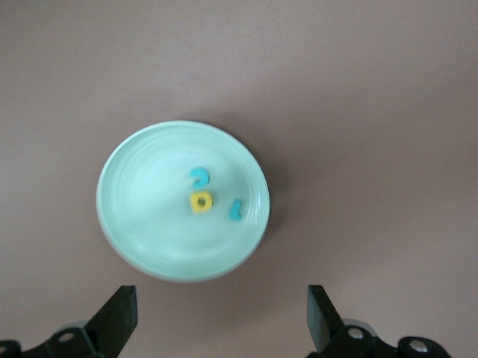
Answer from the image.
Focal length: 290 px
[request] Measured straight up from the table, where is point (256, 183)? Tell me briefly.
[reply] It's 1.7 cm up.
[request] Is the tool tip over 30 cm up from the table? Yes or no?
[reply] no
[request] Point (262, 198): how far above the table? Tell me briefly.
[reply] It's 1.9 cm up.
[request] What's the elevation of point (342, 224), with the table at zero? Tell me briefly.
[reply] Its height is 0.0 cm.
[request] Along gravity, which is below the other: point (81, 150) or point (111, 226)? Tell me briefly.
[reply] It's point (81, 150).
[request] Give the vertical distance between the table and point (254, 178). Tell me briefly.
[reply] Its height is 1.7 cm.
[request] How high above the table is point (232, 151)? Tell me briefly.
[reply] It's 1.5 cm up.
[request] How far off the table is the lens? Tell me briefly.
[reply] The camera is at 34.0 cm.
